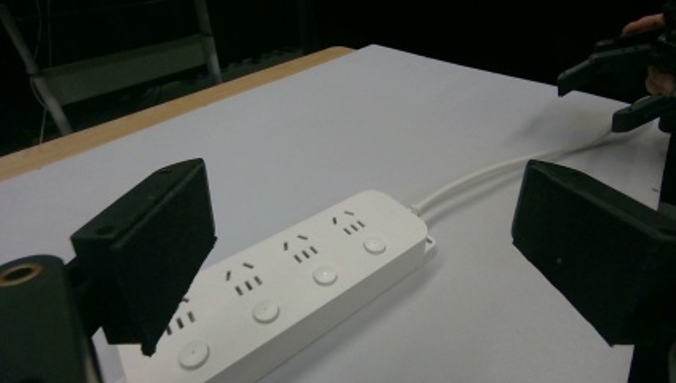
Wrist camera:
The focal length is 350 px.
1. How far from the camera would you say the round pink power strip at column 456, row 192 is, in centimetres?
Not in view.
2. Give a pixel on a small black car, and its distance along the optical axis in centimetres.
Not in this picture.
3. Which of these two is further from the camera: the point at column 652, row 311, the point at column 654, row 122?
The point at column 654, row 122.
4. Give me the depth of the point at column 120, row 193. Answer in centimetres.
33.8 centimetres.
